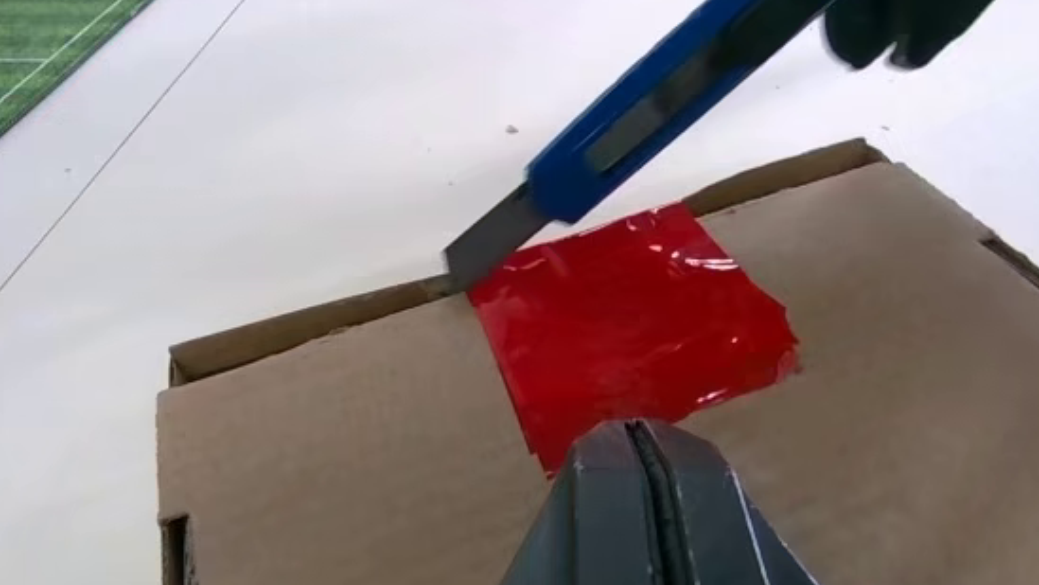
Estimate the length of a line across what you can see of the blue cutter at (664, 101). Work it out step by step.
Physical span ≈ 1.4 cm
Opposite edges: (633, 66), (687, 127)
Apparent span = sqrt((687 - 633)^2 + (127 - 66)^2) = 81 px
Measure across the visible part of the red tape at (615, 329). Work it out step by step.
Physical span ≈ 4.7 cm
Opposite edges: (504, 375), (745, 276)
Apparent span = sqrt((745 - 504)^2 + (375 - 276)^2) = 261 px
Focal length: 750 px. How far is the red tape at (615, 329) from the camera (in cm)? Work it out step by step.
Distance = focal length * physical span / apparent span = 750 * 4.7 / 261 = 13.5 cm
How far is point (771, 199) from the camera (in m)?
0.146
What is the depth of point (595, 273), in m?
0.136
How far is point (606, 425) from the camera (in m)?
0.096
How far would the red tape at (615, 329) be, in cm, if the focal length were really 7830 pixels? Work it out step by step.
Distance = focal length * physical span / apparent span = 7830 * 4.7 / 261 = 141.0 cm
